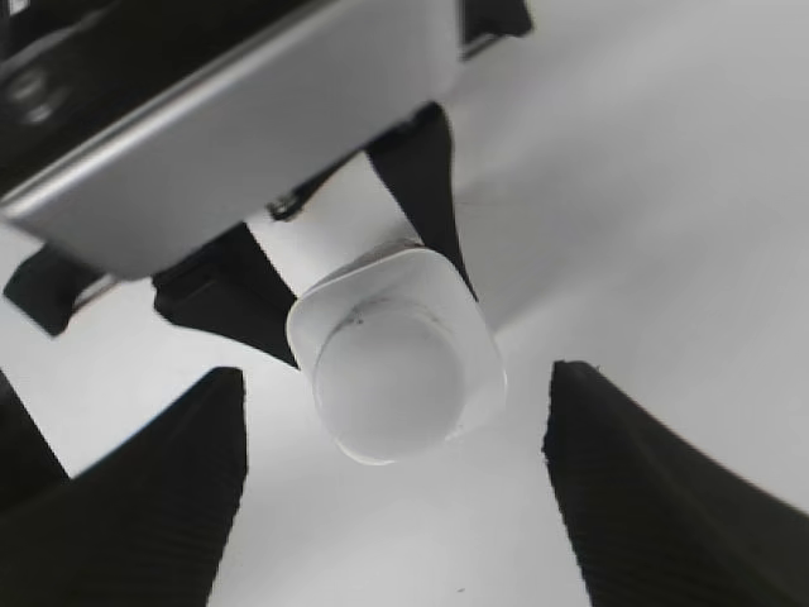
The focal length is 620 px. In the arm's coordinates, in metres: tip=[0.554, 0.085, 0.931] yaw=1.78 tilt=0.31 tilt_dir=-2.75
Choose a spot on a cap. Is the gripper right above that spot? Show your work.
Cap: at (386, 386)
Going straight down, the gripper lands at: (406, 363)
Gap right in the image: about -0.005 m
Gap up in the image: about -0.006 m
Image right, in the arm's axes = (cos(yaw), sin(yaw)) = (cos(1.78), sin(1.78)) = (-0.208, 0.978)
Image up, in the arm's axes = (-sin(yaw), cos(yaw)) = (-0.978, -0.208)
Move = gap right * image right + gap up * image up = -0.005 * (-0.208, 0.978) + (-0.006) * (-0.978, -0.208) = (0.007, -0.004) m
Target = tip + move = (0.554, 0.085) + (0.007, -0.004) = (0.561, 0.081) m
Distance to move = sqrt(0.007^2 + (-0.004)^2) = 0.008 m
Lined up (within 0.02 m)? 0.008 < 0.02, so yes
